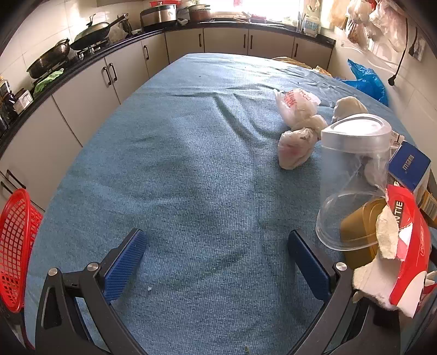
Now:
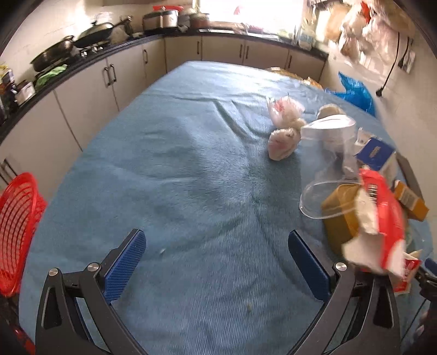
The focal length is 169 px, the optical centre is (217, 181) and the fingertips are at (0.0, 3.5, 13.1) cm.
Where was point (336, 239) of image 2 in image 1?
[352, 266]
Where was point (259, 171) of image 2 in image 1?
[266, 185]
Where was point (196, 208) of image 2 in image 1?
[188, 238]
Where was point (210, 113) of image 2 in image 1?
[209, 111]
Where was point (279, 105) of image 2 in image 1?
[290, 98]
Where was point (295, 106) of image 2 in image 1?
[309, 99]
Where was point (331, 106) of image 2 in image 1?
[349, 99]
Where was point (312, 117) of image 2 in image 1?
[327, 110]
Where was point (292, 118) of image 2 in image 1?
[306, 114]
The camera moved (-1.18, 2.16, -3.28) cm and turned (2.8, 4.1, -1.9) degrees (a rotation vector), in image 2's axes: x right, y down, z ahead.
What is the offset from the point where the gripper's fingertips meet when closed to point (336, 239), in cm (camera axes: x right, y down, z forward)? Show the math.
Match in image 1: (352, 266)
Lens distortion: too large to triangulate
Estimated depth: about 11.9 cm
Right of the camera: about 10.9 cm
Down from the camera: about 5.3 cm
Offset = (right, down, depth) - fingertips = (10.9, 5.3, 11.9) - (0.0, 3.5, 13.1) = (10.9, 1.8, -1.2) cm
Between the fingers? no
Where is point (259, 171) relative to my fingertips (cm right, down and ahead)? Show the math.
Match in image 1: (266, 185)
Lens distortion: small
Without the rotation = (266, 185) rotated by (-2.8, -4.1, 1.9) degrees = (253, 195)
Shift in y = 195 - 171 = 24 px
Pixels from centre = 195 - 181 = 14 px
Depth = (focal length * move down - pixels from centre * move ahead) / shift = (169 * 2.16 - 14 * (-3.28)) / 24 = (365.04 - (-45.92)) / 24 = 410.96 / 24 = 17.1 cm
Right of the camera = (x - centre x) * depth / focal length = (259 - 217) * 17.1 / 169 = 4.2 cm
Down from the camera = (y - centre y) * depth / focal length = (171 - 181) * 17.1 / 169 = -1.0 cm
Offset = (right, down, depth) - fingertips = (4.2, -1.0, 17.1) - (0.0, 3.5, 13.1) = (4.2, -4.5, 4.0) cm
Between the fingers? no
